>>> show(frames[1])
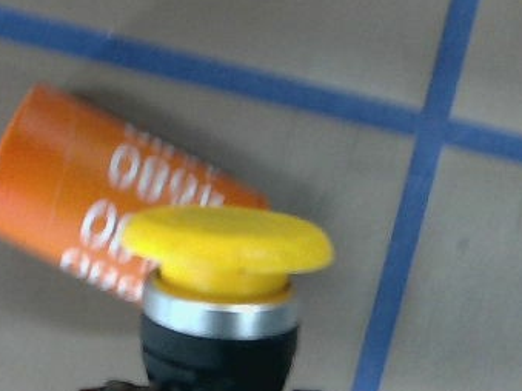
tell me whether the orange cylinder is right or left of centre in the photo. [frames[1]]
left
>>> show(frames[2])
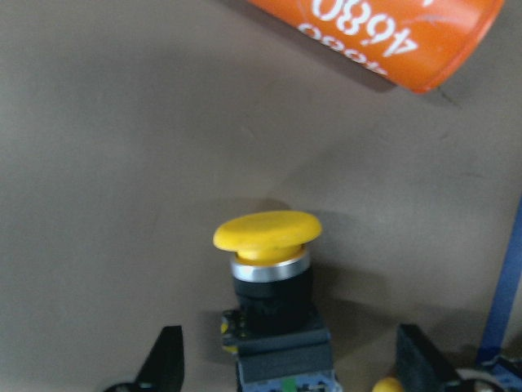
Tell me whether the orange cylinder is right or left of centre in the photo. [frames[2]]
right
